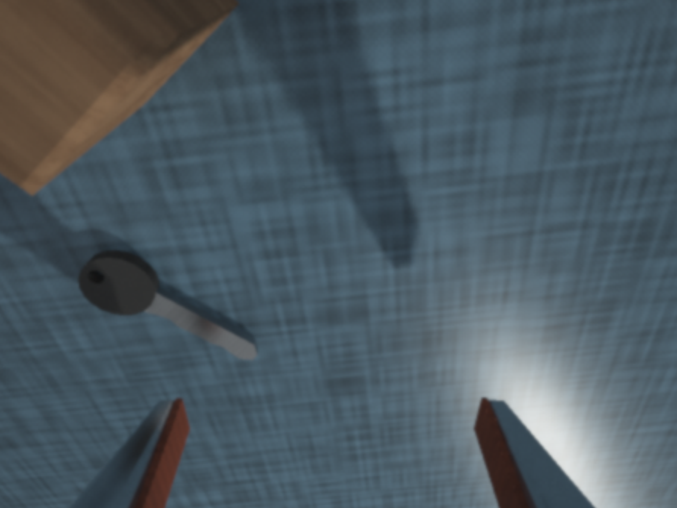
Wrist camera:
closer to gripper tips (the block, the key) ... key
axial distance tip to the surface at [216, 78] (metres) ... 0.016
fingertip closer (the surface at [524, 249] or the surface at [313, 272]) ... surface at [313, 272]
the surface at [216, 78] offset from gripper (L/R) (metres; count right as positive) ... -0.022
